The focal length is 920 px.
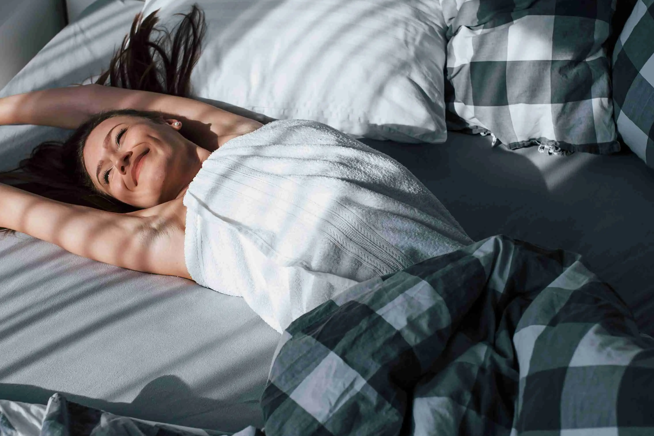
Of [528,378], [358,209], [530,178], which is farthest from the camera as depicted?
[530,178]

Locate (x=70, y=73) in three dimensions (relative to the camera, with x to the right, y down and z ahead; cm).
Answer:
(-52, -29, 191)

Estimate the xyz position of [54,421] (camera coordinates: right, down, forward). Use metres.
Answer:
(-0.33, 0.24, 1.11)

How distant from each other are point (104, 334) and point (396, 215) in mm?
468

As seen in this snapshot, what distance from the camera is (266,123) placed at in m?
1.73

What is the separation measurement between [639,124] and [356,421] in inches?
34.4

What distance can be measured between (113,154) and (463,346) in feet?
2.44

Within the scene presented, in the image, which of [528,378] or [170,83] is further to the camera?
[170,83]

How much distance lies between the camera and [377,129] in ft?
5.59

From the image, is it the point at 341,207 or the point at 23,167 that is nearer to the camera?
the point at 341,207

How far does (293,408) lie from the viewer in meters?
1.08

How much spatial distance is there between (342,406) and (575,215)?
696mm

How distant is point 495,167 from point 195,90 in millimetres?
601

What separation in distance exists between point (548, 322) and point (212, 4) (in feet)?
3.58

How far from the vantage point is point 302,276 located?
1314 mm

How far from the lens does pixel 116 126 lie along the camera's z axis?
1.61 metres

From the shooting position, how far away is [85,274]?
150 cm

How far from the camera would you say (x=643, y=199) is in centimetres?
161

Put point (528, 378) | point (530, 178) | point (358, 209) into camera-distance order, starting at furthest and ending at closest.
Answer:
point (530, 178) → point (358, 209) → point (528, 378)

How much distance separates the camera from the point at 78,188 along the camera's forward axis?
1.66 meters

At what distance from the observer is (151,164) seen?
1583 millimetres

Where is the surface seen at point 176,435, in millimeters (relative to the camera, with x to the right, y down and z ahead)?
(-186, 270, 1143)

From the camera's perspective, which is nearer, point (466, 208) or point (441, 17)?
point (466, 208)
